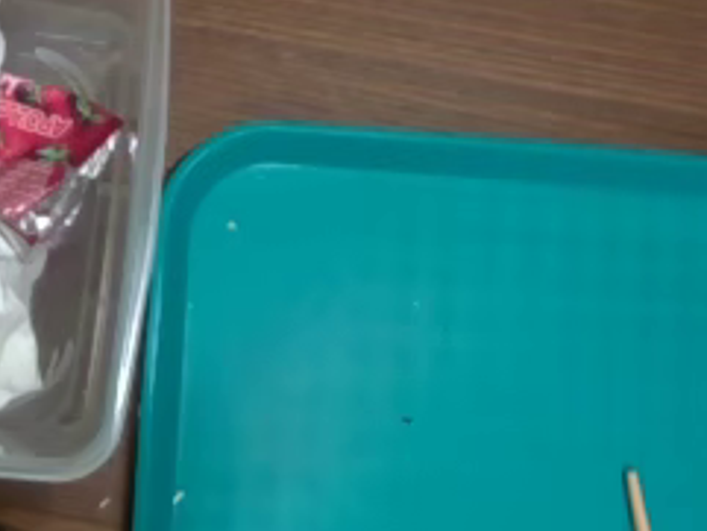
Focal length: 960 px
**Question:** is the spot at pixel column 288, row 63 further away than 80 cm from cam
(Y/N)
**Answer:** N

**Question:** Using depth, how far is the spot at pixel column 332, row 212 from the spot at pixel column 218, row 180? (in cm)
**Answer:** roughly 5.0 cm

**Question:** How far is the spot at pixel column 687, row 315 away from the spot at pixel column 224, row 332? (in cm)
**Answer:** That's roughly 20.2 cm.

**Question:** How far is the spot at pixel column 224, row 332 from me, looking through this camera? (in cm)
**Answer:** 39.0 cm, roughly.

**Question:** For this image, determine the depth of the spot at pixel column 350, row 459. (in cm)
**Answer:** That's 39.6 cm.

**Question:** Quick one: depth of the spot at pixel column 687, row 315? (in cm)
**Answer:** Maybe 44.2 cm.

